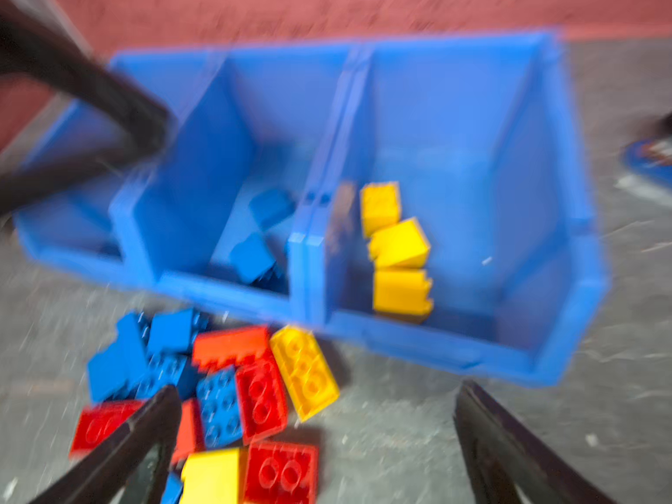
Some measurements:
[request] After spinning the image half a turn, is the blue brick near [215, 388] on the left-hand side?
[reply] No
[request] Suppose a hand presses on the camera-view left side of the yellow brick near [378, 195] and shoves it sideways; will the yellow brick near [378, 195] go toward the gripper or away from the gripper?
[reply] Away from the gripper
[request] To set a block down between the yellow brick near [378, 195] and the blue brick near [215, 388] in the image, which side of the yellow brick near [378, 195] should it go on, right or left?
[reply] Left
